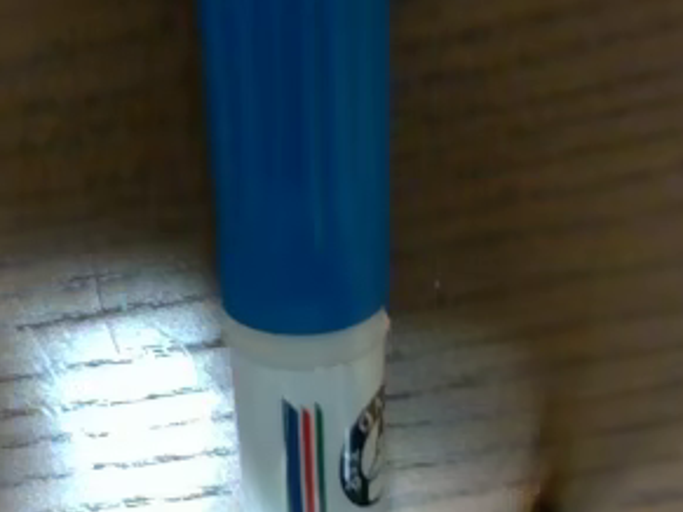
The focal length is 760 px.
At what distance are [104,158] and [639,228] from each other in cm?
5.3

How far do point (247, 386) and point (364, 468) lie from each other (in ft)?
0.045

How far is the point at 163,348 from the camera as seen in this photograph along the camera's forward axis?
0.262 ft

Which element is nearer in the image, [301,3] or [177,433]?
[301,3]

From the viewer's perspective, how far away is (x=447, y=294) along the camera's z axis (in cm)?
8.1

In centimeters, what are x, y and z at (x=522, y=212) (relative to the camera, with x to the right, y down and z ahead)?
(1.7, -0.4, 7.8)

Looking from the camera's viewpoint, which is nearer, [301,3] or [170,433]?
[301,3]

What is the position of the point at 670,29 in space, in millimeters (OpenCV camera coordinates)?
(28, -20, 72)

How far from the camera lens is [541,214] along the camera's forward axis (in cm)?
7.8

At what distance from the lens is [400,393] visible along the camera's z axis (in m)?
0.086

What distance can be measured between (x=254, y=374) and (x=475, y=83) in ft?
0.108

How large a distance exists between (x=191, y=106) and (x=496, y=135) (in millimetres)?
29

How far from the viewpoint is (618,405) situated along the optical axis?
9.0 cm

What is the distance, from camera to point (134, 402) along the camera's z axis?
3.24 inches

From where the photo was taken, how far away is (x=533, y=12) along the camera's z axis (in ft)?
0.230

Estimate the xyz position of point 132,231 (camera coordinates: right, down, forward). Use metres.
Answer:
(-0.021, -0.002, 0.074)

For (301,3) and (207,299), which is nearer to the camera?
(301,3)

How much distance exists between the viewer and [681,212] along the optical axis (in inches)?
3.16

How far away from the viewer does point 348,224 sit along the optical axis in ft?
0.201

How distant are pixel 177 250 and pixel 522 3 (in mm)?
39

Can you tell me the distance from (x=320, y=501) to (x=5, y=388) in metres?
0.037
